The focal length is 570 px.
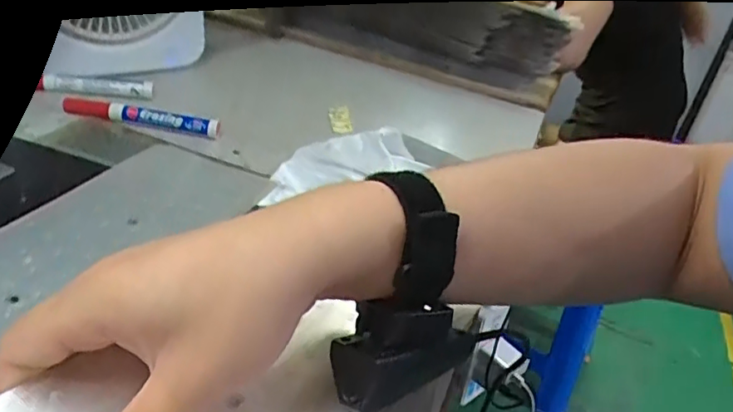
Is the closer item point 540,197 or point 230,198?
point 540,197

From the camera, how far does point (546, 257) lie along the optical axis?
0.958 ft

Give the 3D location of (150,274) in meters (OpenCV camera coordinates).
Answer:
(-0.080, 0.026, 0.212)

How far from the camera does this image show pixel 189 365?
209mm

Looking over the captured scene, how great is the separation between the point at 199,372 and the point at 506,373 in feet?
2.536

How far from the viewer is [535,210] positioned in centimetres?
28.4

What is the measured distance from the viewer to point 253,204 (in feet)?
1.439

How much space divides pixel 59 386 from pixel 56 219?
185 mm

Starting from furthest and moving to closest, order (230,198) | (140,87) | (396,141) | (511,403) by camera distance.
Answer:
(511,403), (140,87), (396,141), (230,198)

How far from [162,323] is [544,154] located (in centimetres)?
20.0

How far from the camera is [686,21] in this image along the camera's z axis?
49.12 inches

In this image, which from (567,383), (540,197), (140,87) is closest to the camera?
(540,197)

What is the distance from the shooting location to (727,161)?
0.294 m

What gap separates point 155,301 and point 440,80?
2.000 ft

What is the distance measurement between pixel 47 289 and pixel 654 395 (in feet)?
5.702

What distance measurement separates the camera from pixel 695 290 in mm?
315

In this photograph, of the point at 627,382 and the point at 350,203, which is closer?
the point at 350,203

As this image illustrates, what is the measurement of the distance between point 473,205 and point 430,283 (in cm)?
5.0

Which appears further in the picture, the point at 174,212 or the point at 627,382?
the point at 627,382

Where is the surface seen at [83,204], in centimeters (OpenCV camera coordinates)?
(-19.8, -0.1, 39.8)

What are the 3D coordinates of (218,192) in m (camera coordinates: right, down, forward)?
(-0.113, -0.011, 0.437)

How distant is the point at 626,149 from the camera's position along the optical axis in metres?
0.324

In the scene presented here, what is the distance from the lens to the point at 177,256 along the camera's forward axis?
21.7 cm
